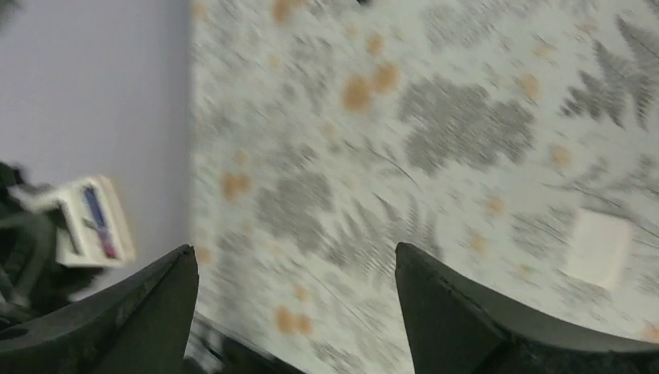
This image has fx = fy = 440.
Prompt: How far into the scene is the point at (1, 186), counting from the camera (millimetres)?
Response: Maybe 364 mm.

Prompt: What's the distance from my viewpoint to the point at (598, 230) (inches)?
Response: Maybe 12.3 in.

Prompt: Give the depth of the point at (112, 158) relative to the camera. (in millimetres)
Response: The camera is 743 mm from the point at (112, 158).

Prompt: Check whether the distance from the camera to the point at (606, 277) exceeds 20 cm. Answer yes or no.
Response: yes

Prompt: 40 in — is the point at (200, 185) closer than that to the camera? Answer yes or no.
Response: yes

